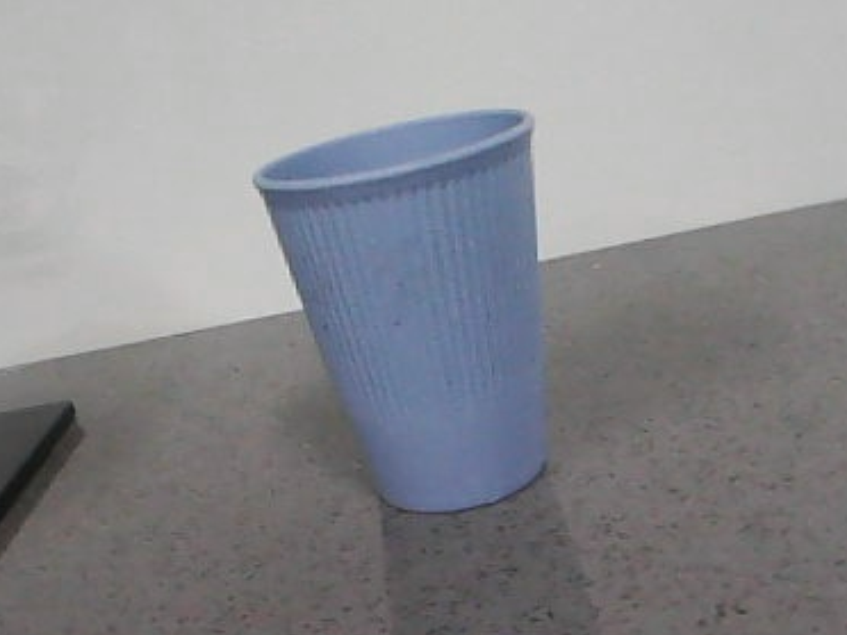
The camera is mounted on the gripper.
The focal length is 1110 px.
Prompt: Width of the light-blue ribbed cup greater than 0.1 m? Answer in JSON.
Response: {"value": false}

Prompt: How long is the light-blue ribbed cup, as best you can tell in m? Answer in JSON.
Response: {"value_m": 0.122}

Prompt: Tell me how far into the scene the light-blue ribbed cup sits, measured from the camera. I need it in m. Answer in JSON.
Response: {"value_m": 0.300}

